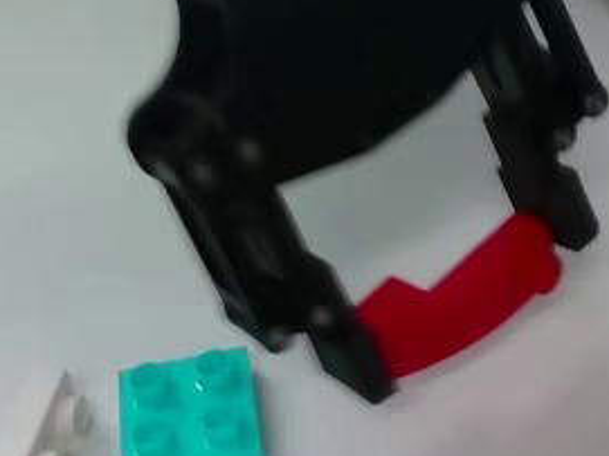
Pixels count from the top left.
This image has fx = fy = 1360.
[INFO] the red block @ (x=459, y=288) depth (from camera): 30 cm
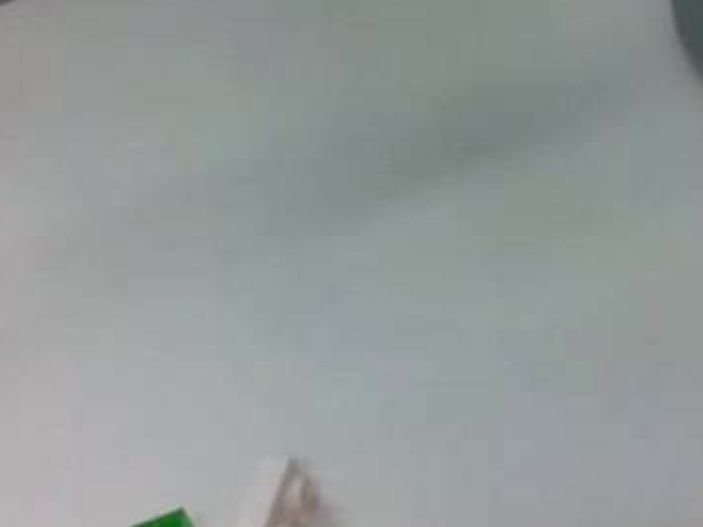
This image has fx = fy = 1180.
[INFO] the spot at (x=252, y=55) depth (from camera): 55 cm
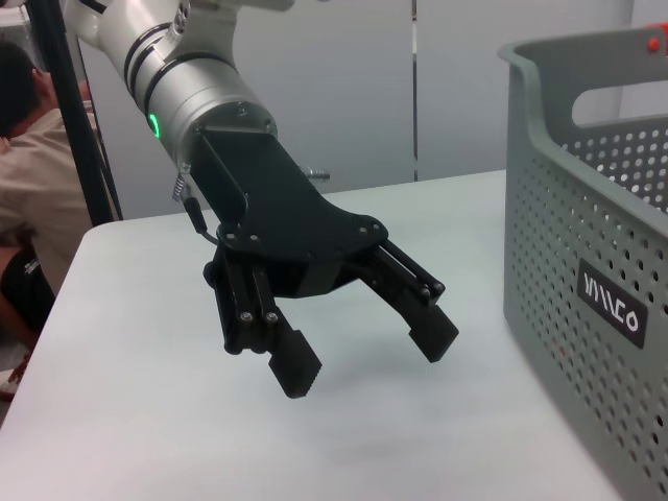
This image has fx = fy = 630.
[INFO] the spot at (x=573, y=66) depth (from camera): 43 cm
